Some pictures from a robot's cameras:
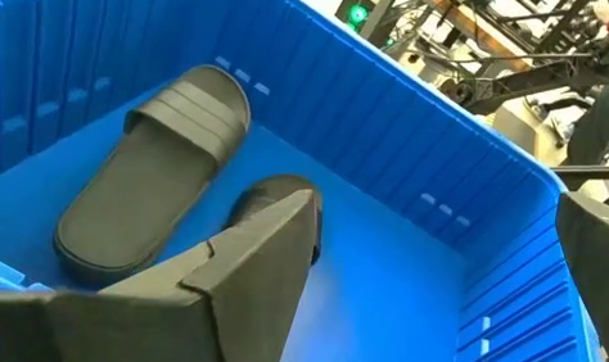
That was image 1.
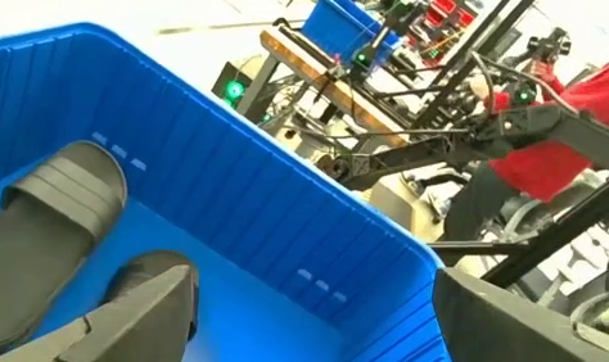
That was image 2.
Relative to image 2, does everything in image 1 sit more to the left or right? right
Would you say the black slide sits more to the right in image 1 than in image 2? yes
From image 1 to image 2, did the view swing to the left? no
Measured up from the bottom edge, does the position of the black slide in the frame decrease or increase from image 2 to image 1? increase
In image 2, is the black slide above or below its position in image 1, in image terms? below
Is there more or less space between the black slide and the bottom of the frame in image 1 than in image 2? more
